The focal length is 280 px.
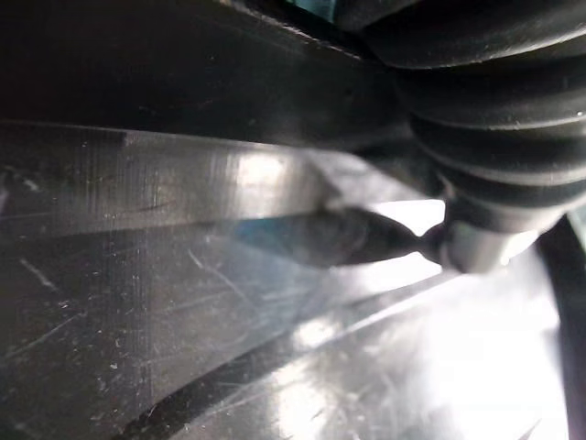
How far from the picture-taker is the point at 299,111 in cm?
7.8

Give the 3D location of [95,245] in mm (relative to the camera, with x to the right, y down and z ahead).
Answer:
(-46, 4, 62)

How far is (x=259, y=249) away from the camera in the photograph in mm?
82

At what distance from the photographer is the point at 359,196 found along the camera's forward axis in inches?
3.92

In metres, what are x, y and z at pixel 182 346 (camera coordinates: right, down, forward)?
(-0.030, 0.030, 0.071)

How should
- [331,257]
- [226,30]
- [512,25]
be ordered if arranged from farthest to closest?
[331,257]
[226,30]
[512,25]

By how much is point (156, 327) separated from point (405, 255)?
0.087 metres

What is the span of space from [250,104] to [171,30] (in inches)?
0.85

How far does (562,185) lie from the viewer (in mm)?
61

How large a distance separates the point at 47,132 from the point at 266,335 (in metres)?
0.071

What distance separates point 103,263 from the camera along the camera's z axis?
0.205 ft

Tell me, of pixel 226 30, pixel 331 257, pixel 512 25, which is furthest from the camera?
pixel 331 257

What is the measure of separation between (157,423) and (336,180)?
84 millimetres

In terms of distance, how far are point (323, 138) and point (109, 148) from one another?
56 millimetres

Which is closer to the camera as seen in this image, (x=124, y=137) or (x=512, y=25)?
(x=512, y=25)

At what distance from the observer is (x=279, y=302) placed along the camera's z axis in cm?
8.5

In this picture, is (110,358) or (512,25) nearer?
(512,25)

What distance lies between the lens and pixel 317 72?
7.2 centimetres

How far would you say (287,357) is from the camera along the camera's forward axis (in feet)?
0.278

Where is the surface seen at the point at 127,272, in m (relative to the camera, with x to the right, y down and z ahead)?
(-0.040, 0.011, 0.065)

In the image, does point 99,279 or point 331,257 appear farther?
point 331,257

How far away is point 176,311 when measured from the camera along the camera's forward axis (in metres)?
0.070

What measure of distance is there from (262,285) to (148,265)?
3.0 cm
